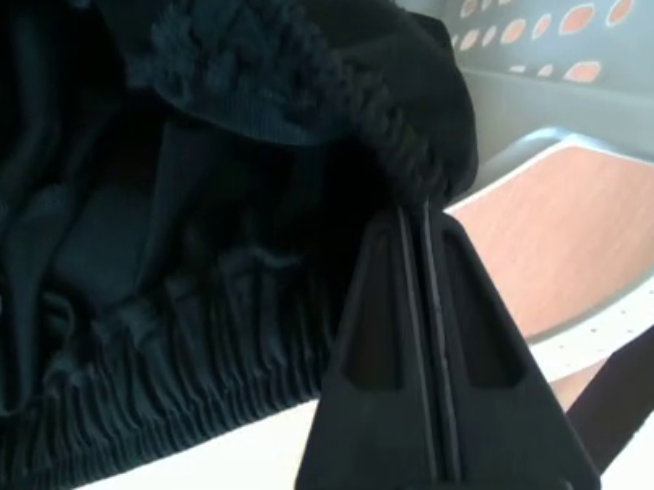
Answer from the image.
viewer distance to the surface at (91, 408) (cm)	16.3
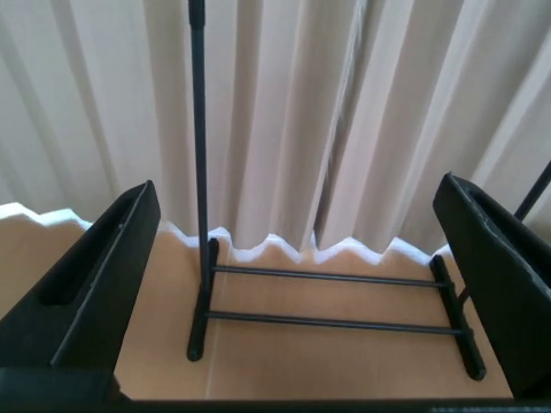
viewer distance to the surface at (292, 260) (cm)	129.6
